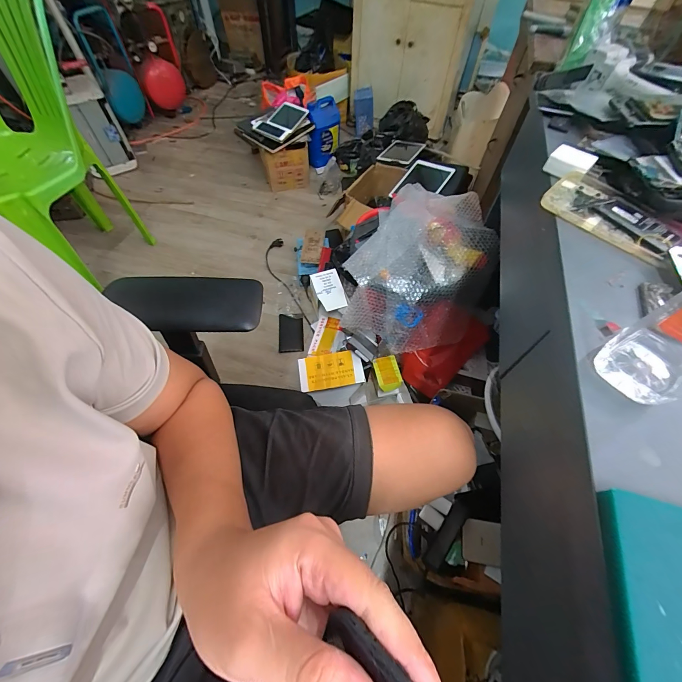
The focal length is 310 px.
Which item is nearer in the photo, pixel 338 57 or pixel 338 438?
pixel 338 438

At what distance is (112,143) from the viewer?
1.56 m

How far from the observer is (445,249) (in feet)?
2.66

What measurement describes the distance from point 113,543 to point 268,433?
19.7 centimetres

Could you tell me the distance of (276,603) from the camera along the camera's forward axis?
15.8 cm

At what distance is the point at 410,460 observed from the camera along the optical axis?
385 millimetres

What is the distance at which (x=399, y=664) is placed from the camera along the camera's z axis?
135 mm

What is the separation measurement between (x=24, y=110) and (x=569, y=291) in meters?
2.53

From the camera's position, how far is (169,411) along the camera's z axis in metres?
0.33

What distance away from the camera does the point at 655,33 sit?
2.056ft

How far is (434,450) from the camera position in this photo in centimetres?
38.5

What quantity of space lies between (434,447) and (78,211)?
5.932ft

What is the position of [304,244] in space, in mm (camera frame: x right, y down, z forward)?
(-142, -378, 1226)

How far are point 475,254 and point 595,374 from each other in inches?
23.33

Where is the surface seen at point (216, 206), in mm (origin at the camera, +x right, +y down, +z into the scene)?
(-634, -682, 1587)

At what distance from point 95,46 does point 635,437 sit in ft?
8.50

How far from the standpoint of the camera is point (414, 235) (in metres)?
0.82

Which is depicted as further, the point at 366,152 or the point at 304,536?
the point at 366,152

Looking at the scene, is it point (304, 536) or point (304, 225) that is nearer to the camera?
point (304, 536)

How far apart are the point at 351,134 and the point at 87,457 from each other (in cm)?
216.4

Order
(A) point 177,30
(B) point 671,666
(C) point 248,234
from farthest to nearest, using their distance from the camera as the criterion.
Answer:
(A) point 177,30, (C) point 248,234, (B) point 671,666

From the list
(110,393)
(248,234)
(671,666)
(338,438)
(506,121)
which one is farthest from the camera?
(248,234)

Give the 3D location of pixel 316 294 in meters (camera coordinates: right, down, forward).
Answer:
(-0.083, -0.155, 1.053)
